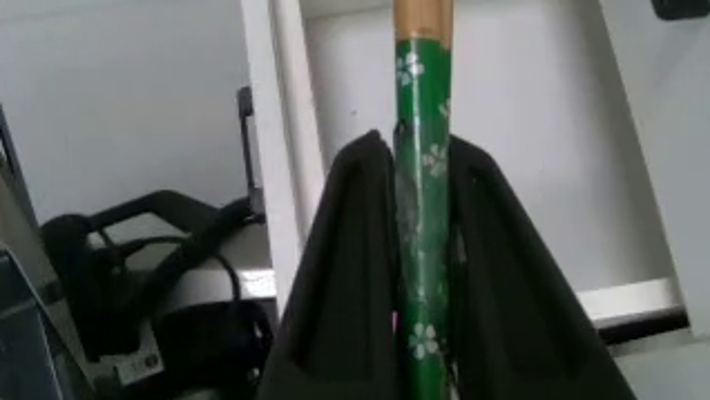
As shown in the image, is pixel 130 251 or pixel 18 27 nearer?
pixel 130 251

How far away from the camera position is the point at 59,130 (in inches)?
39.03

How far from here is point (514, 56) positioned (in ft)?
1.999

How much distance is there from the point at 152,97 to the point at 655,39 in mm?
743

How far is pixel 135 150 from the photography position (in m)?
0.969

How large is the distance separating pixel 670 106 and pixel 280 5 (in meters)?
0.250

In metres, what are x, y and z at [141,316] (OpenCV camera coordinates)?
(-0.212, 0.115, 0.728)

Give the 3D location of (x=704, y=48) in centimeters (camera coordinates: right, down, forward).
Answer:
(16.3, -7.1, 33.6)

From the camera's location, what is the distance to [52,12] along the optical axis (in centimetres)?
104.4

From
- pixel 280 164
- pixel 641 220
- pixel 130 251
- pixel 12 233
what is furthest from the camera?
pixel 130 251

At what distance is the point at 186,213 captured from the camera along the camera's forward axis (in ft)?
2.596

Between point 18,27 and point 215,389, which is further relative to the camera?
point 18,27

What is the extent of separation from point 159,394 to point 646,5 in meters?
0.574

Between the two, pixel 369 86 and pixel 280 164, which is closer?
pixel 280 164

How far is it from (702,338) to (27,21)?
0.985m

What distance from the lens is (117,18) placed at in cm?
102.6

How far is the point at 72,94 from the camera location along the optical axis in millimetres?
1004

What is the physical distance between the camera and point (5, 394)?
0.318m

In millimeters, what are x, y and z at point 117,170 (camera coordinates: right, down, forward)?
(-315, -38, 964)

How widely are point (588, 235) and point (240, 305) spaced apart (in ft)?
1.179

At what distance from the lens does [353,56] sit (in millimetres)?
627

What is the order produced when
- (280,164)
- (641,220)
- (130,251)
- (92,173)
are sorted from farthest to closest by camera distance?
(92,173) → (130,251) → (641,220) → (280,164)

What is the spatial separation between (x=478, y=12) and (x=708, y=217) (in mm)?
317
